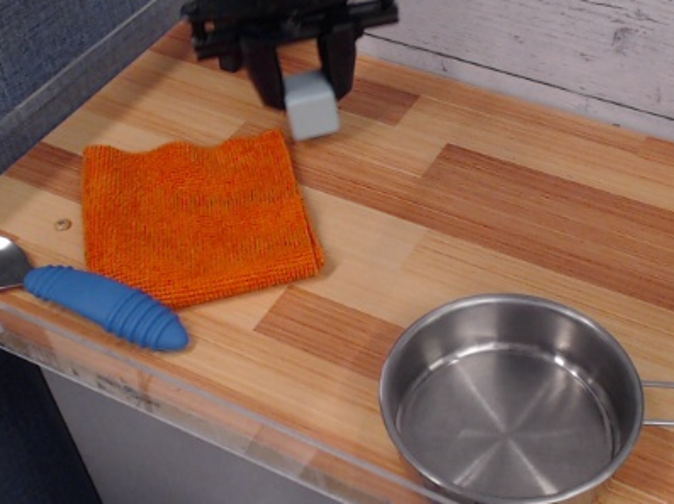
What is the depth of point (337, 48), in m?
0.51
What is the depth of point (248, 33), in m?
0.49
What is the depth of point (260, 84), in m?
0.52
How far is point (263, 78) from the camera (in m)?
0.51
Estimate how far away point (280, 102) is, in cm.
53.0
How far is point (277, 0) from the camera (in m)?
0.48
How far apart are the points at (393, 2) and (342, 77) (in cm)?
4.6
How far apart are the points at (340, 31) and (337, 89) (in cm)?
4.1
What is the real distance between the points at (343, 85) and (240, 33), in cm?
6.1
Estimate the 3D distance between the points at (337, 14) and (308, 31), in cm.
1.7
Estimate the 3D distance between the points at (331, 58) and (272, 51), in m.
0.03
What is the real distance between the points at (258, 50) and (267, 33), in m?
0.01
